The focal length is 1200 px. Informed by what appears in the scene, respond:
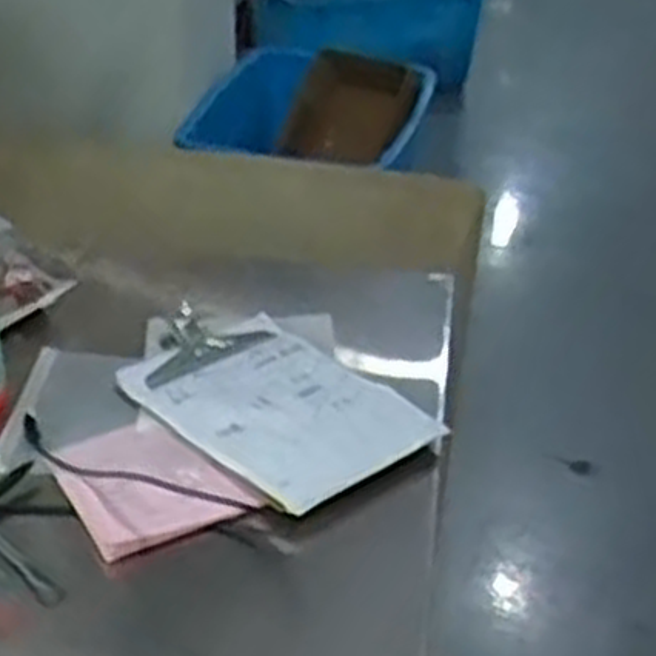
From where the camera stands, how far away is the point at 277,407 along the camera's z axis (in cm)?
84.8

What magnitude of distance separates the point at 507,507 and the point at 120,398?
129.0 cm

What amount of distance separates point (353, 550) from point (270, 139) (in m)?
2.16

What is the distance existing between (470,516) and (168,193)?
2.394 feet

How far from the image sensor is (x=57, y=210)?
1825mm

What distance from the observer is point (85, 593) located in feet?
2.39

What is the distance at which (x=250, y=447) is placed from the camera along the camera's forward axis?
0.81 m

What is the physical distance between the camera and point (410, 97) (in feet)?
9.26

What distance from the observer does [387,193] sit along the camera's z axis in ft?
5.17

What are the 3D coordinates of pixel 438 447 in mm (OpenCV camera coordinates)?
(76, 83, 829)

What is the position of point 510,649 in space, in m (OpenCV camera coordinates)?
(0.293, 0.514, 1.906)

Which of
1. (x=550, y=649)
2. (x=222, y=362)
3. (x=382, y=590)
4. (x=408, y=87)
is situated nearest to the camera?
(x=382, y=590)

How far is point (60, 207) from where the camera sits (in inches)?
71.67

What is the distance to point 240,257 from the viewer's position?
1.81m

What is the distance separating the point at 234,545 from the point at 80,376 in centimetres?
20.8

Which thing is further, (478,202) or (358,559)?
(478,202)

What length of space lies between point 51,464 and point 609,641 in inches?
55.76

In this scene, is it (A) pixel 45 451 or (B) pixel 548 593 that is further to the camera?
(B) pixel 548 593

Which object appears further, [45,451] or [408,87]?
[408,87]

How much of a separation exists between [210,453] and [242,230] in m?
0.98

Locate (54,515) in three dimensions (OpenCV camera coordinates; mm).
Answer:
(-177, 121, 764)

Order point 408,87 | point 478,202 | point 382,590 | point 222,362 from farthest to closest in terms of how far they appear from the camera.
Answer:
point 408,87 > point 478,202 > point 222,362 > point 382,590

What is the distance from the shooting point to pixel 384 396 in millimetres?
860
